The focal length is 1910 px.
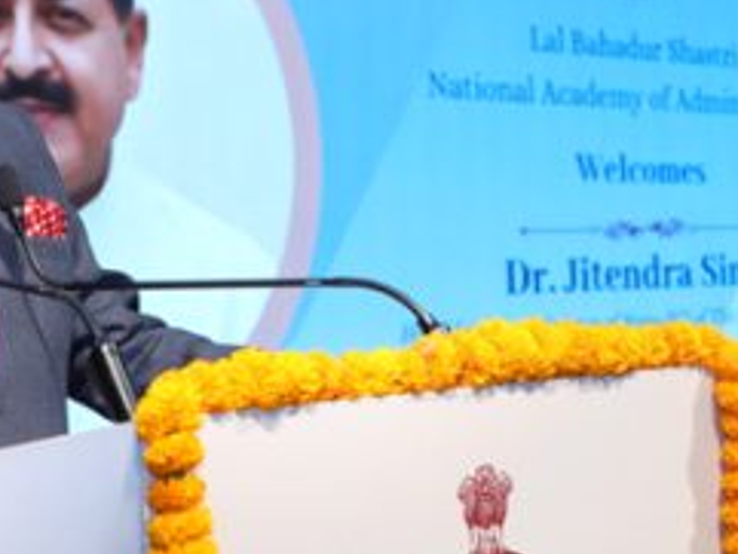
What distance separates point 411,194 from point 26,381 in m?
5.31

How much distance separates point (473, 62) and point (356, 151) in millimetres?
679

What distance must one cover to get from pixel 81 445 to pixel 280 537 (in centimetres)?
15

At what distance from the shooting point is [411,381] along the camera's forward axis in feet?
3.96

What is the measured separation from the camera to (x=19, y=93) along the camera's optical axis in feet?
19.0

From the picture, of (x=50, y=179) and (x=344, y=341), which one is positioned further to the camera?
(x=344, y=341)

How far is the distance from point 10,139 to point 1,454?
58 centimetres

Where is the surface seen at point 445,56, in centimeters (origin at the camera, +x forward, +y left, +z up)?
(686, -27, 78)

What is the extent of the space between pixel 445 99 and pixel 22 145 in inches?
208

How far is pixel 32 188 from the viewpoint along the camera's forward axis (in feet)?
4.96

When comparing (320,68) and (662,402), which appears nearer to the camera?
(662,402)

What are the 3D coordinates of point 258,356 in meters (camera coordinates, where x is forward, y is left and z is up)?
(1.15, 0.07, -0.05)

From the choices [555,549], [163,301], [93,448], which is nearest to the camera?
[93,448]

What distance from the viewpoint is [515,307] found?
6.92 metres

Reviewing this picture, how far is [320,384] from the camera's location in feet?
3.79

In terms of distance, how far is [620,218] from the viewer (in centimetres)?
737

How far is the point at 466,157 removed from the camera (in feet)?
22.6

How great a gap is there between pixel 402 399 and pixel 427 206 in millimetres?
5548

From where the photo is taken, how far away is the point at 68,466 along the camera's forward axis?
1066 mm

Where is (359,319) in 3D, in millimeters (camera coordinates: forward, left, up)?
(6466, 30, -146)

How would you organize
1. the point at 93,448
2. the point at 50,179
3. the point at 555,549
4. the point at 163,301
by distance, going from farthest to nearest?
1. the point at 163,301
2. the point at 50,179
3. the point at 555,549
4. the point at 93,448

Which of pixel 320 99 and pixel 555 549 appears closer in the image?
pixel 555 549

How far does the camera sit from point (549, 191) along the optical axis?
714cm
